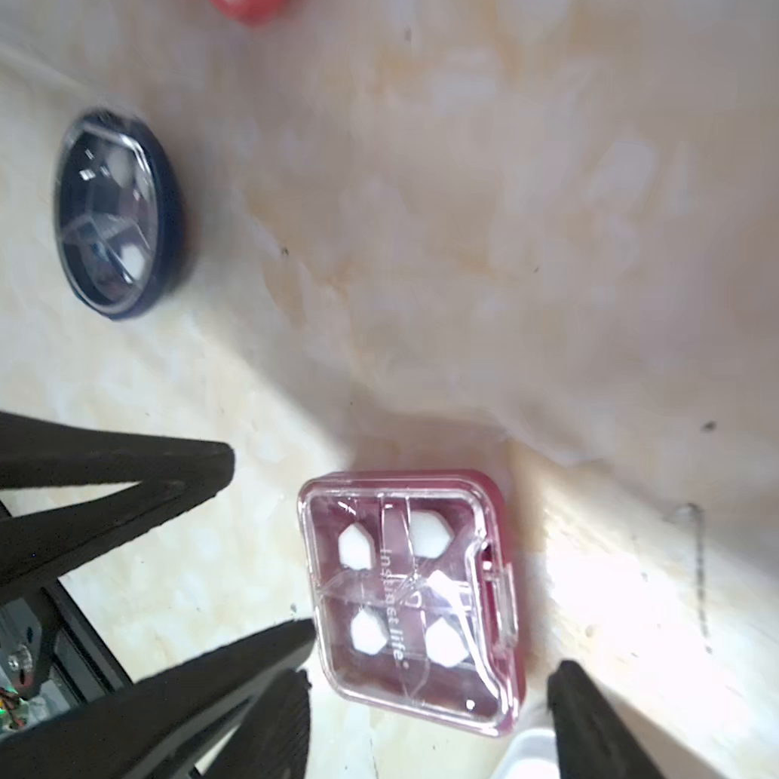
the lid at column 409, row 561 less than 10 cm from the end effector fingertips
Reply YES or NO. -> YES.
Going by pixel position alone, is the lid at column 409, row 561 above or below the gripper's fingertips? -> Above.
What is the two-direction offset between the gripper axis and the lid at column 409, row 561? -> Left 0.8 cm, down 2.0 cm.
